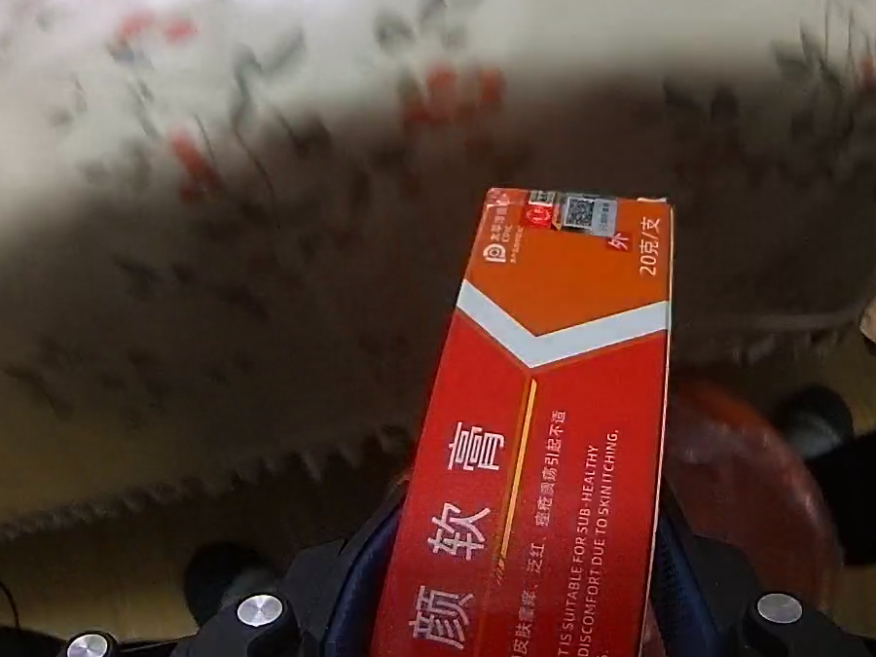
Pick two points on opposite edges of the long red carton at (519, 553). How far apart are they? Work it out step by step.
Real span ≈ 4.0 cm
Endpoints: (398, 530), (650, 578)
Span in pixels = sqrt((650 - 398)^2 + (578 - 530)^2) = 257 px
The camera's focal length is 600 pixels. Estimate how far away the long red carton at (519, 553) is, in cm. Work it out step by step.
Depth = focal length * real span / span in pixels = 600 * 4.0 / 257 = 9.3 cm
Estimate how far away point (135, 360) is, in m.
0.187
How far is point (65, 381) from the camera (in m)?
0.180
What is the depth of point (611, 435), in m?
0.098
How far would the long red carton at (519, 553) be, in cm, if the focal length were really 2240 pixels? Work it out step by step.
Depth = focal length * real span / span in pixels = 2240 * 4.0 / 257 = 34.9 cm
